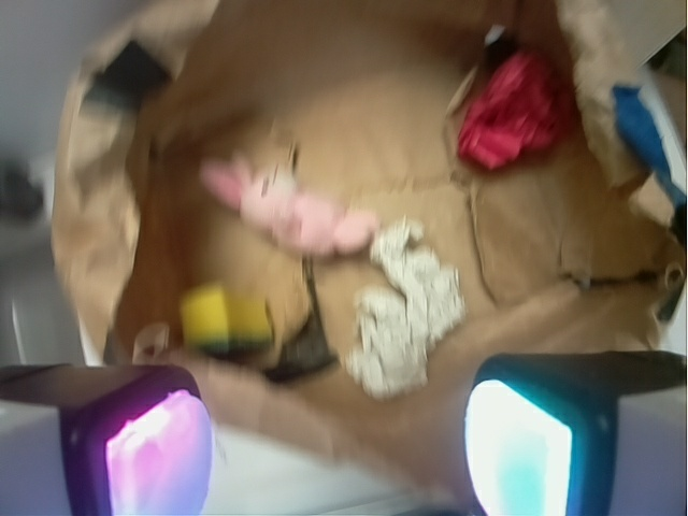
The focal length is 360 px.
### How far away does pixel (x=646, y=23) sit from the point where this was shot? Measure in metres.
That's 0.183 metres.

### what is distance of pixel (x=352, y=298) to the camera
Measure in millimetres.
218 millimetres, roughly.

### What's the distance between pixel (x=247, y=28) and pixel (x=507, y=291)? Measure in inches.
About 8.2 inches apart.

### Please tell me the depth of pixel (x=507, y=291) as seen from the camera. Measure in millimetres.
I'd estimate 208 millimetres.

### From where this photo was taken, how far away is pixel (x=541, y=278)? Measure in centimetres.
Pixel (x=541, y=278) sits about 20.8 centimetres away.

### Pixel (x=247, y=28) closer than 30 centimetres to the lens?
yep

